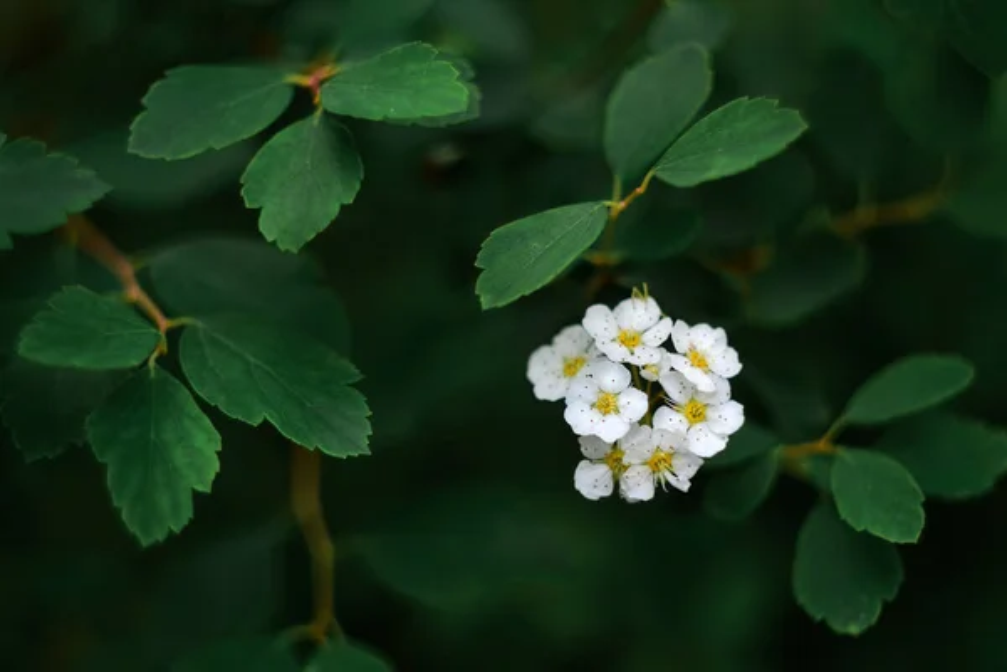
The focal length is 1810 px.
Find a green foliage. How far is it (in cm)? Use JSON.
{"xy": [843, 573], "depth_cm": 19.7}
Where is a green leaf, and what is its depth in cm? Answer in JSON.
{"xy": [249, 286], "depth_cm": 21.2}
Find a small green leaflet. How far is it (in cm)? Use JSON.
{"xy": [277, 383], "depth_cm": 18.8}
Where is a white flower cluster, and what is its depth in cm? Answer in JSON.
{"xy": [631, 397], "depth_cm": 18.4}
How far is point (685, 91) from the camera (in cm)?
19.8
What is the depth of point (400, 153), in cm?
25.0
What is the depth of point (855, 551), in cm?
19.7
